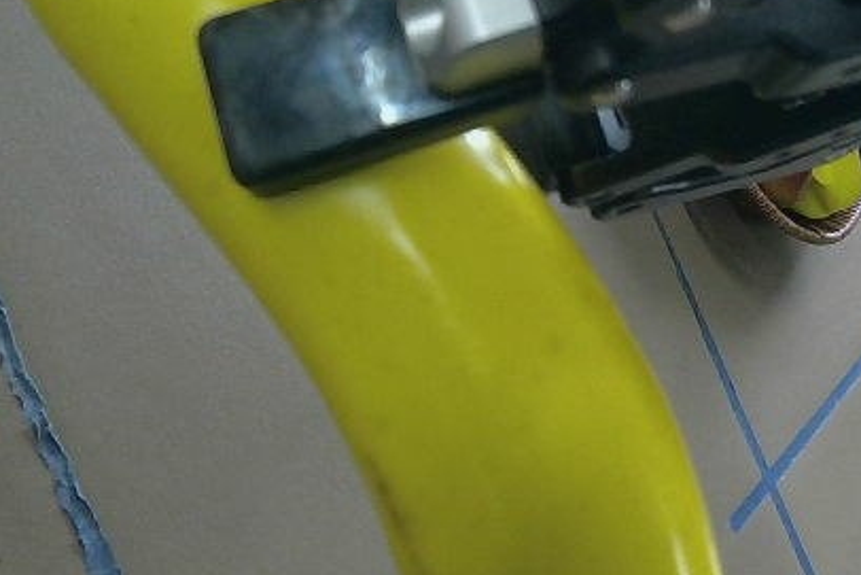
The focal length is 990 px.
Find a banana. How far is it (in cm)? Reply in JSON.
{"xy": [480, 372], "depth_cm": 13.8}
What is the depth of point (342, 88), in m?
0.126
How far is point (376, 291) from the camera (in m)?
0.139
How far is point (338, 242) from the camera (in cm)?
13.9
